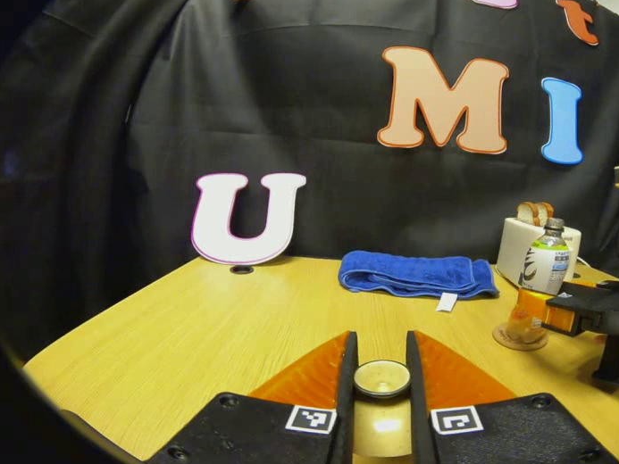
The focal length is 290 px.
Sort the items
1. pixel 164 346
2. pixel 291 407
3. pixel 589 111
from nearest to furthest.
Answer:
pixel 291 407 < pixel 164 346 < pixel 589 111

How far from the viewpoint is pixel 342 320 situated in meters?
0.416

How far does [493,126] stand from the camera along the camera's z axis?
1.852ft

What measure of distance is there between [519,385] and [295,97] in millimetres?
816

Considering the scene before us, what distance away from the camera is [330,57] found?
636 millimetres

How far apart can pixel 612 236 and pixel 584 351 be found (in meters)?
0.626

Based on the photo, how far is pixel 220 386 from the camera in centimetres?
25.1

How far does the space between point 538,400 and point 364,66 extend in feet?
2.600

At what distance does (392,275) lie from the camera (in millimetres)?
545

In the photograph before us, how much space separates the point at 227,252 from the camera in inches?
26.02

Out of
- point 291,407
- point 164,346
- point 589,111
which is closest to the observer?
point 291,407

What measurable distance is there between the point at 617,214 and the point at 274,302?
0.980 meters

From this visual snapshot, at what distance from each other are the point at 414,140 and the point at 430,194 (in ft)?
0.518

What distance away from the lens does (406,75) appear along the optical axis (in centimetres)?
58.7

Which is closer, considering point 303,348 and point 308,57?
point 303,348

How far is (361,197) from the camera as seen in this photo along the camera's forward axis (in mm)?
701

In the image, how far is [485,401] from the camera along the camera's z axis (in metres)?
0.068

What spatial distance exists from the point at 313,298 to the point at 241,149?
1.625 ft

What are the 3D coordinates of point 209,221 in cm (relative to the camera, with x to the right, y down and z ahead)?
(-25.6, -2.5, 69.6)

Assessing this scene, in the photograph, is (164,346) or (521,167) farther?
(521,167)

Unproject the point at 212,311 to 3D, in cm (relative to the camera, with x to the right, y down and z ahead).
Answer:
(-16.0, 14.2, 42.3)

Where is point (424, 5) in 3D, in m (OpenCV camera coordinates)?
(0.275, -0.746, 0.527)

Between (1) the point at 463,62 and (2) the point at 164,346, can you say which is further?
(1) the point at 463,62
